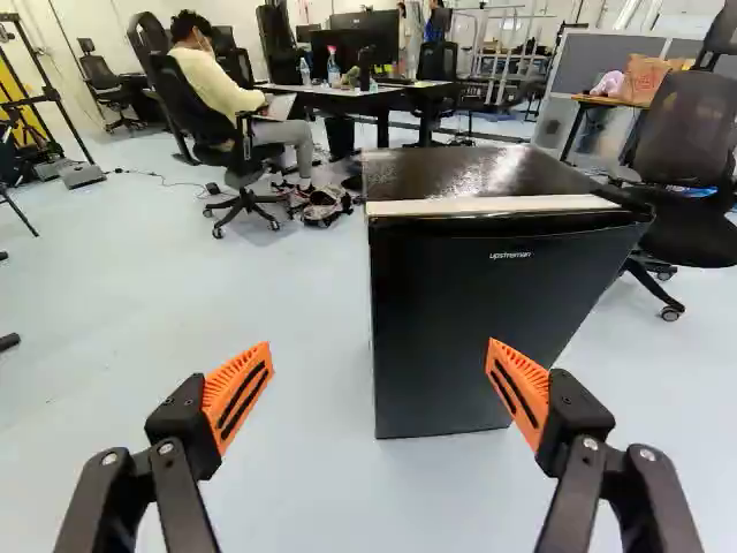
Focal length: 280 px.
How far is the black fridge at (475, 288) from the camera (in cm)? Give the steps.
Actual span ≈ 46.5 cm
Edges: (370, 294), (612, 282)
Span in pixels = √((612 − 370)² + (294 − 282)²) = 242 px
Depth = focal length × actual span ÷ span in pixels = 280 × 46.5 ÷ 242 = 53.8 cm
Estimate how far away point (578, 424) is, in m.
0.112
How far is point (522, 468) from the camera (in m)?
0.854
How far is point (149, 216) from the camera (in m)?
2.190
